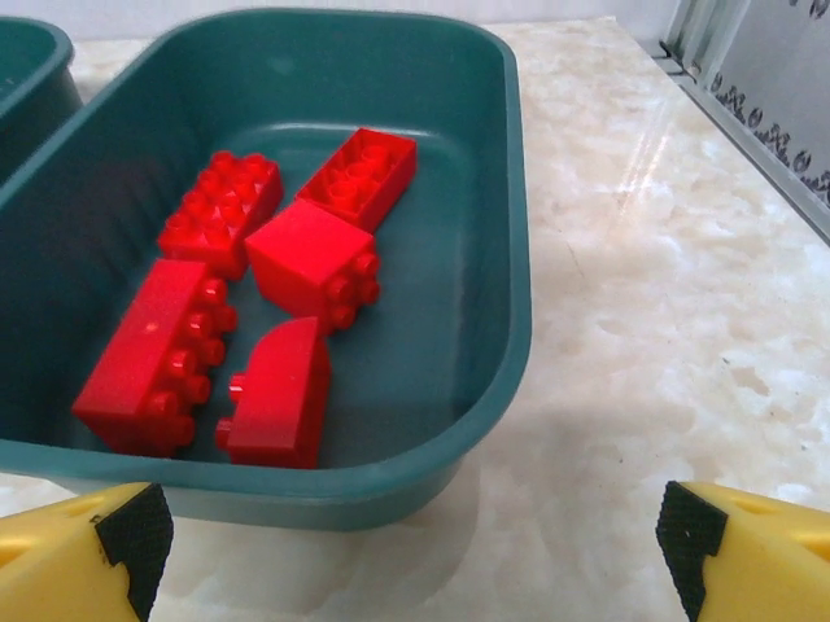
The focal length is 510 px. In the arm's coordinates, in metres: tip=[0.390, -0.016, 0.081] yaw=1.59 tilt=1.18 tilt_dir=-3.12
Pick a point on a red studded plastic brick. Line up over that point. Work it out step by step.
Red studded plastic brick: at (145, 382)
Going straight down, the gripper lands at: (419, 602)
Gap right in the image: about -0.082 m
Gap up in the image: about 0.052 m
Image right, in the arm's axes = (cos(yaw), sin(yaw)) = (cos(1.59), sin(1.59)) = (-0.019, 1.000)
Image up, in the arm's axes = (-sin(yaw), cos(yaw)) = (-1.000, -0.019)
Move = gap right * image right + gap up * image up = -0.082 * (-0.019, 1.000) + 0.052 * (-1.000, -0.019) = (-0.050, -0.083) m
Goal = tip + move = (0.390, -0.016) + (-0.050, -0.083) = (0.340, -0.099) m
Distance to move = sqrt((-0.050)^2 + (-0.083)^2) = 0.097 m
Lined up already (within 0.02 m)? 0.097 >= 0.02, so no
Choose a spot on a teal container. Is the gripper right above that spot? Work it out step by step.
Teal container: at (278, 83)
Going straight down, the gripper lands at: (419, 602)
Gap right in the image: about -0.074 m
Gap up in the image: about 0.241 m
Image right, in the arm's axes = (cos(yaw), sin(yaw)) = (cos(1.59), sin(1.59)) = (-0.019, 1.000)
Image up, in the arm's axes = (-sin(yaw), cos(yaw)) = (-1.000, -0.019)
Move = gap right * image right + gap up * image up = -0.074 * (-0.019, 1.000) + 0.241 * (-1.000, -0.019) = (-0.240, -0.079) m
Goal = tip + move = (0.390, -0.016) + (-0.240, -0.079) = (0.150, -0.095) m
Distance to move = sqrt((-0.240)^2 + (-0.079)^2) = 0.253 m
Lined up (within 0.02 m)? 0.253 >= 0.02, so no
